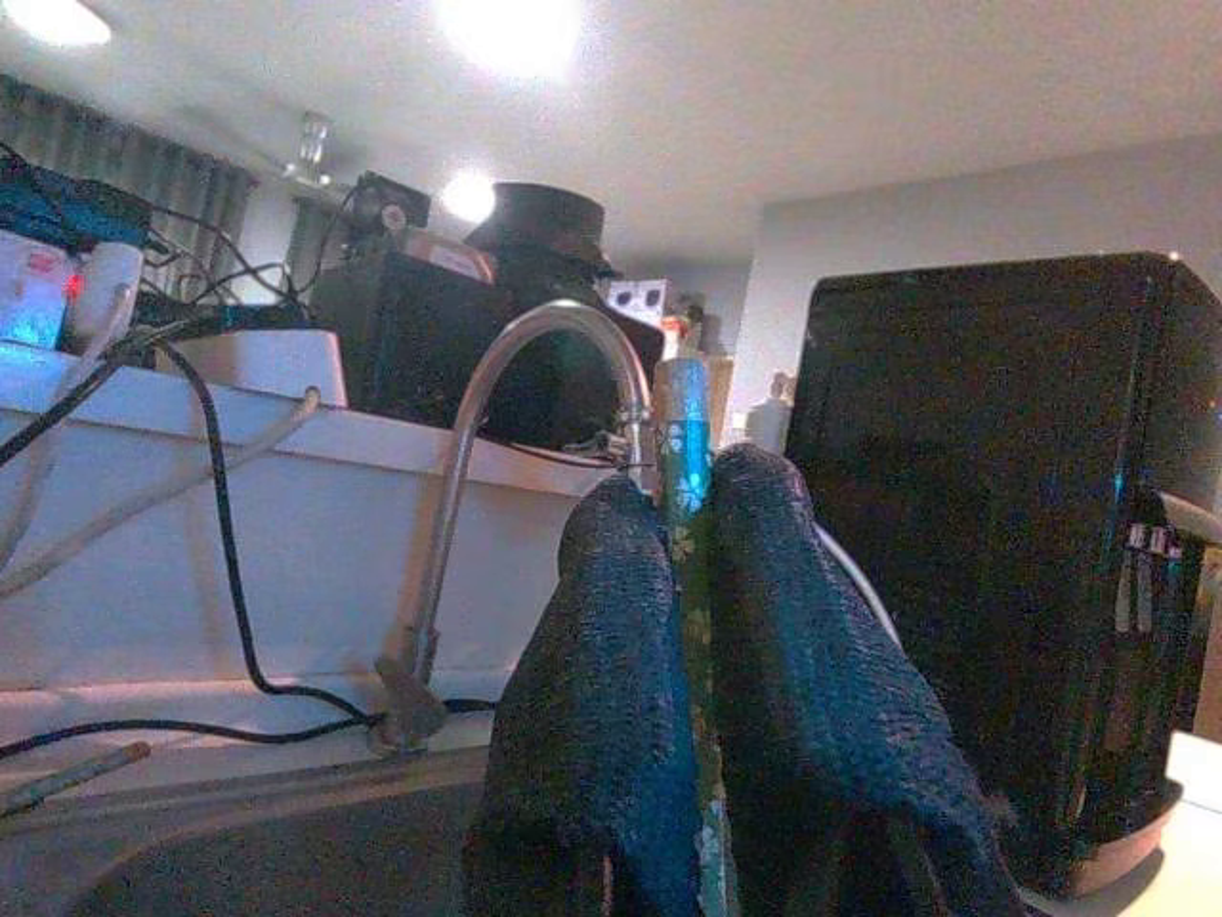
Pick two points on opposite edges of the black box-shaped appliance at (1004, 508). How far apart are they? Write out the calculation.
Actual size: about 38.8 cm
Endpoints: (1004, 262), (1004, 839)
Size in pixels = 839 - 262 = 577 px
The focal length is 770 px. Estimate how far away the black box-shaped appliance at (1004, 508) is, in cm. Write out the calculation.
Depth = focal length * actual size / size in pixels = 770 * 38.8 / 577 = 51.8 cm
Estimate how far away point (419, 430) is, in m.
0.53
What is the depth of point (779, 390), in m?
0.67
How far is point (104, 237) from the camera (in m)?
0.44
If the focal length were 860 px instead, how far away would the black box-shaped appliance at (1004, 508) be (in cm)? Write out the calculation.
Depth = focal length * actual size / size in pixels = 860 * 38.8 / 577 = 57.8 cm
